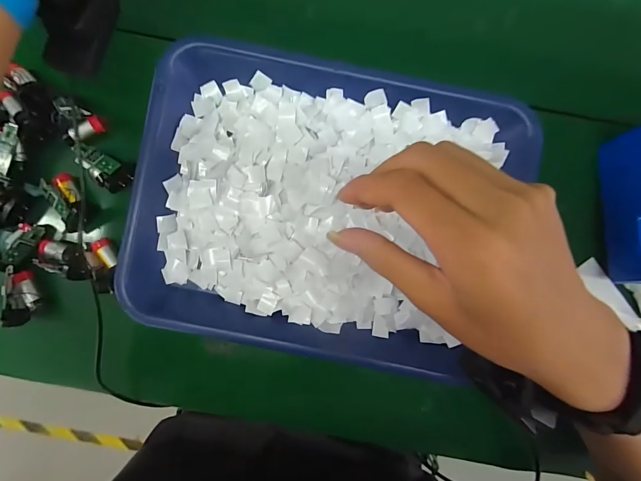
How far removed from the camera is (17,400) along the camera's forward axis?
3.807ft

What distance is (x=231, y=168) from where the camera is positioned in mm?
300

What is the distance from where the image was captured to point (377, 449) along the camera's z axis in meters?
0.332

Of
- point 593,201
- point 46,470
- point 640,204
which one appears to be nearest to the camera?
point 640,204

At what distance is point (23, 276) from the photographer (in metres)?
0.311

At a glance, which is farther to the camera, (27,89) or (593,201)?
(593,201)

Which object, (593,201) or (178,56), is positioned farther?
(593,201)

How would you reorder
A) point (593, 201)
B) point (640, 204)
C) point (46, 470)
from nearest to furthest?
point (640, 204) → point (593, 201) → point (46, 470)

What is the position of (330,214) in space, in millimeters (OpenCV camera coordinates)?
(8, -23, 297)

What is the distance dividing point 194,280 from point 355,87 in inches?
8.98

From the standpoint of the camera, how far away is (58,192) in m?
0.302

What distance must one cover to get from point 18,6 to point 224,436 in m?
0.366

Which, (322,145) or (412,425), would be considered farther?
(412,425)

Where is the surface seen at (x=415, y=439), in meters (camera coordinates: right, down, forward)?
(0.092, 0.194, 0.329)

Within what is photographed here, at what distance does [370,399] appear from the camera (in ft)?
1.162

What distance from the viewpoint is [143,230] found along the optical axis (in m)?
0.294

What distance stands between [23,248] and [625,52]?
68.9 cm

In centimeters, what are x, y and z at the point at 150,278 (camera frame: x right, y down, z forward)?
(-15.4, 3.4, 30.3)

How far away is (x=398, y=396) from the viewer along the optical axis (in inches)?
13.69

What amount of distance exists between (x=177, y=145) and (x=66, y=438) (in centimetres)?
125.1

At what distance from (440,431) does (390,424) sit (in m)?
0.047

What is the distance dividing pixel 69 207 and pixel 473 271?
0.340 meters

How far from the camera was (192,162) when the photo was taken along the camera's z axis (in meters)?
0.305
